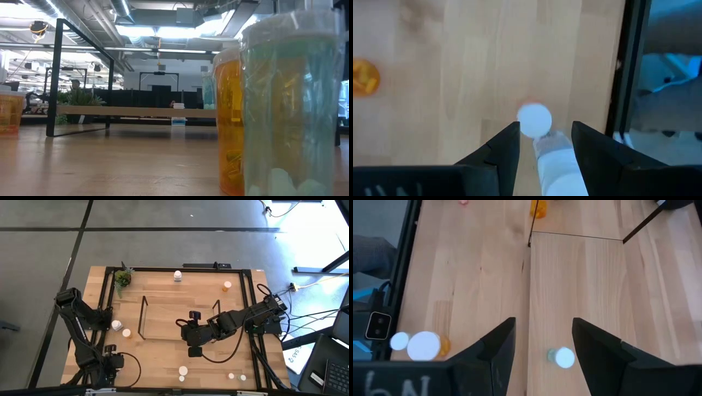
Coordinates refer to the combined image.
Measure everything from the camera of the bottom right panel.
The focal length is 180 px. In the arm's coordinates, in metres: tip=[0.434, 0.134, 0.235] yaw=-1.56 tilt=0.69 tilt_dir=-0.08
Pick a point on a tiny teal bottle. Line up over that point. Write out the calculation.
Tiny teal bottle: at (562, 357)
Where the gripper would land: (522, 347)
Error right in the image ≈ 0.047 m
Error up in the image ≈ -0.018 m
Image right, in the arm's axes = (cos(yaw), sin(yaw)) = (cos(-1.56), sin(-1.56)) = (0.011, -1.000)
Image up, in the arm's axes = (-sin(yaw), cos(yaw)) = (1.000, 0.011)
Move = error right · image right + error up · image up = 0.047 · (0.011, -1.000) + (-0.018) · (1.000, 0.011) = (-0.017, -0.047) m
Target = tip + move = (0.434, 0.134) + (-0.017, -0.047) = (0.417, 0.087) m
Distance to move = √((-0.017)² + (-0.047)²) = 0.050 m
Already lined up (within 0.02 m)? 0.050 ≥ 0.02, so no
